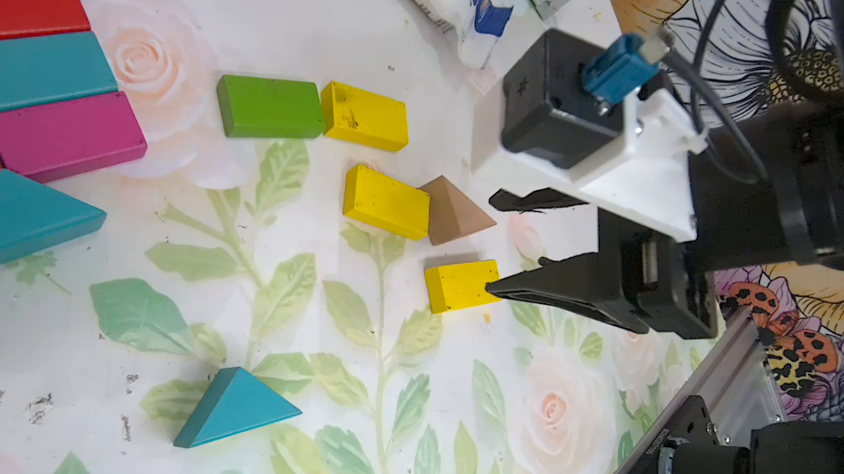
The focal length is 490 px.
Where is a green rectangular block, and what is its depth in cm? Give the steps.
Position in the image: (267, 109)
Opposite edges: (219, 106), (320, 107)
Apparent span = √((320 - 219)² + (107 - 106)²) = 101 px
Real span ≈ 6.1 cm
Depth = focal length · real span / apparent span = 490 · 6.1 / 101 = 29.6 cm
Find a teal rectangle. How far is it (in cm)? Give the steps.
Position in the image: (12, 73)
Opposite edges: (26, 38), (38, 104)
Apparent span = √((38 - 26)² + (104 - 38)²) = 67 px
Real span ≈ 3.0 cm
Depth = focal length · real span / apparent span = 490 · 3.0 / 67 = 21.9 cm
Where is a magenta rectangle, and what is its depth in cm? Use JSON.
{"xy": [60, 139], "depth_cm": 22.2}
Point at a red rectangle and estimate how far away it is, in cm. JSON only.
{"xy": [12, 3], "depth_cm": 22.1}
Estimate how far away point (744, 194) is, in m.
0.190
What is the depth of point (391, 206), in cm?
32.1
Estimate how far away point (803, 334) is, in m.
0.602
